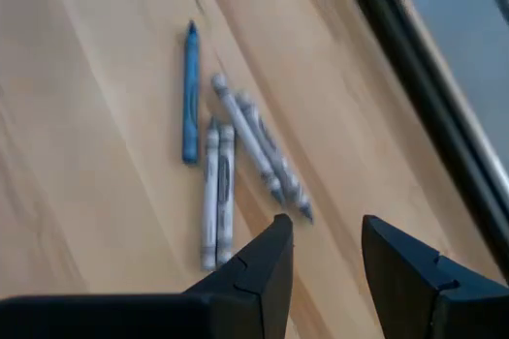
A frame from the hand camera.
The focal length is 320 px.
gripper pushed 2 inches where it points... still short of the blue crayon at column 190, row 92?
Yes
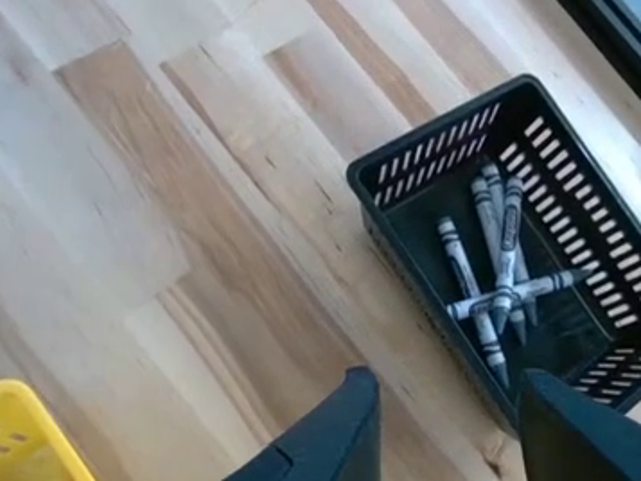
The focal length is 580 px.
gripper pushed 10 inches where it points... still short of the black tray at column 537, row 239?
No
